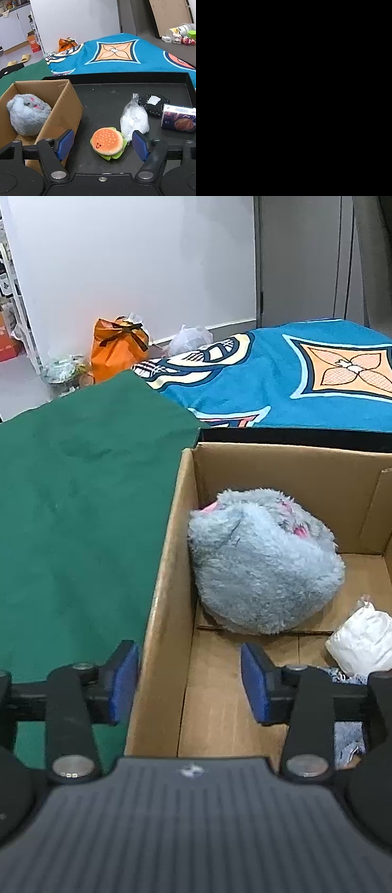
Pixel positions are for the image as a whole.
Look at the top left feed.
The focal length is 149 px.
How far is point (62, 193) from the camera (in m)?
0.046
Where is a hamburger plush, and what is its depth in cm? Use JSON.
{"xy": [108, 143], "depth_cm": 22.0}
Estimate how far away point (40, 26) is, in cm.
133.6
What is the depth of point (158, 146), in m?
0.083
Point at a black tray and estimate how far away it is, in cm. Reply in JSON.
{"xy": [138, 79], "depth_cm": 34.9}
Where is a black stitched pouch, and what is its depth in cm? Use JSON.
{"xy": [154, 104], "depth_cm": 27.4}
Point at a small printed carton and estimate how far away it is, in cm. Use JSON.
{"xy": [182, 118], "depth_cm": 21.4}
